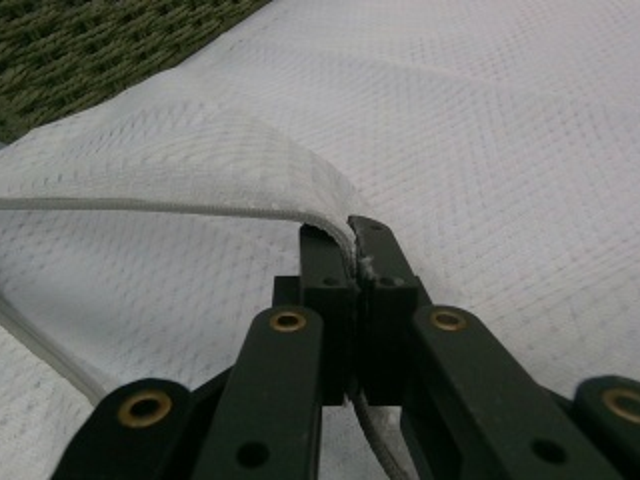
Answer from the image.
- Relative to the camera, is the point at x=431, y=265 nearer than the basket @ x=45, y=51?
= Yep.
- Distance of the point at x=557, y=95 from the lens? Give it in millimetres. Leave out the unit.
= 219
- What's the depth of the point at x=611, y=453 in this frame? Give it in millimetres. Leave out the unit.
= 53
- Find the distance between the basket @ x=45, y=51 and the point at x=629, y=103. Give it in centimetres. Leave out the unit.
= 29.3
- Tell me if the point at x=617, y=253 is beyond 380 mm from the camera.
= Nope.
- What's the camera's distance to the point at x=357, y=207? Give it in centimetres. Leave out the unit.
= 16.9
